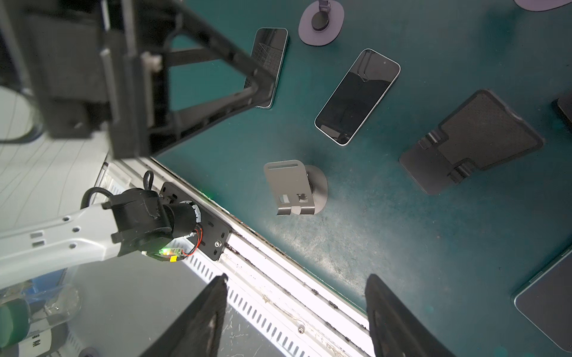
Let's figure out how wide the phone at pixel (370, 77) is. Answer in a sentence. Answer: That'd be about 7.2 cm.
What is the direct line distance between the phone at pixel (370, 77) and the grey stand at pixel (298, 182)? Answer in a sentence. Answer: It comes to 20.9 cm.
